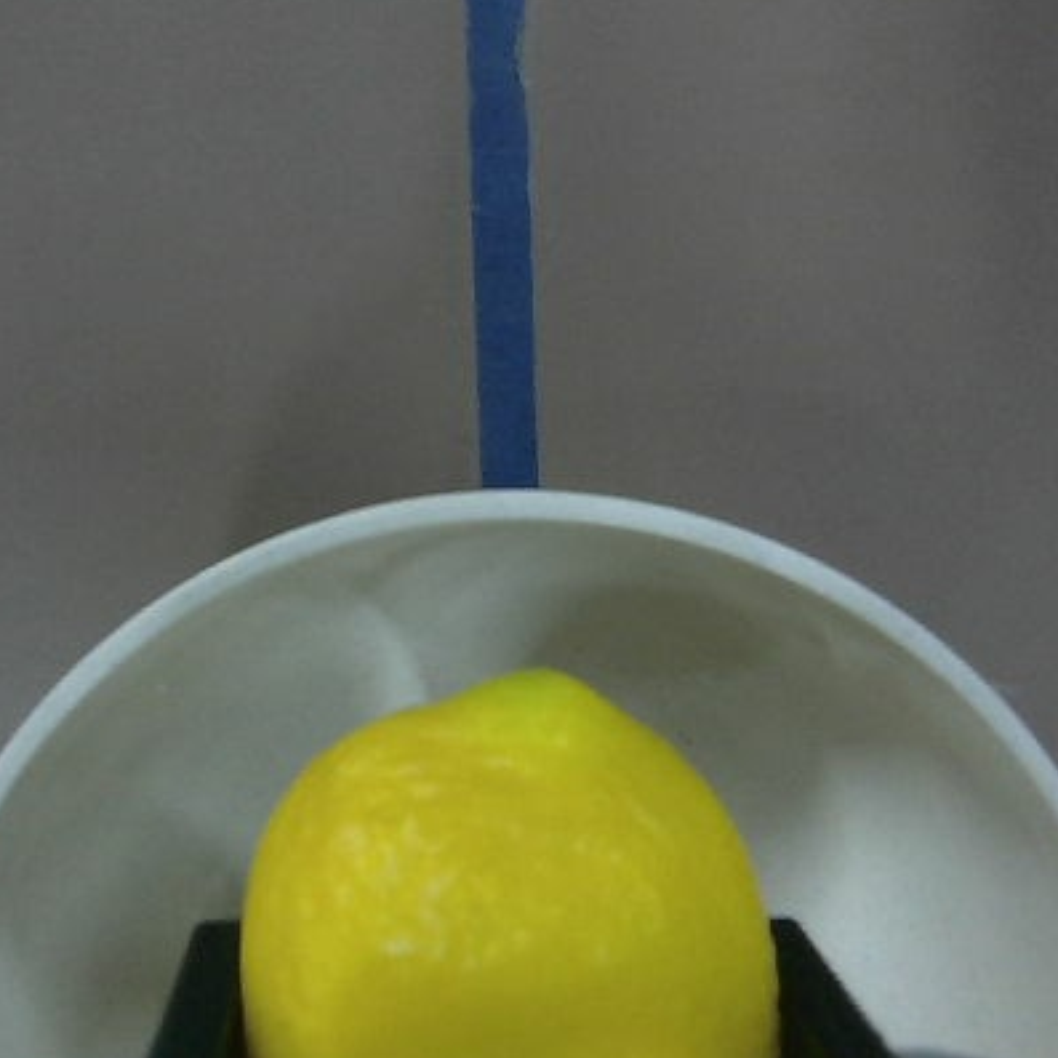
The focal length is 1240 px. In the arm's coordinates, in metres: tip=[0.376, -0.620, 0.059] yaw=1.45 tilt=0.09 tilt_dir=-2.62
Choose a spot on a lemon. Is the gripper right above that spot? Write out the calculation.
Lemon: pixel (505, 923)
Spot straight below the gripper: (493, 981)
Error right in the picture ≈ 0.002 m
Error up in the picture ≈ 0.019 m
Picture right, in the arm's axes = (cos(yaw), sin(yaw)) = (cos(1.45), sin(1.45)) = (0.121, 0.993)
Picture up, in the arm's axes = (-sin(yaw), cos(yaw)) = (-0.993, 0.121)
Move = error right · picture right + error up · picture up = 0.002 · (0.121, 0.993) + 0.019 · (-0.993, 0.121) = (-0.019, 0.004) m
Goal = tip + move = (0.376, -0.620) + (-0.019, 0.004) = (0.357, -0.616) m
Length of the move = √((-0.019)² + 0.004²) = 0.019 m
Lined up (within 0.02 m)? 0.019 < 0.02, so yes
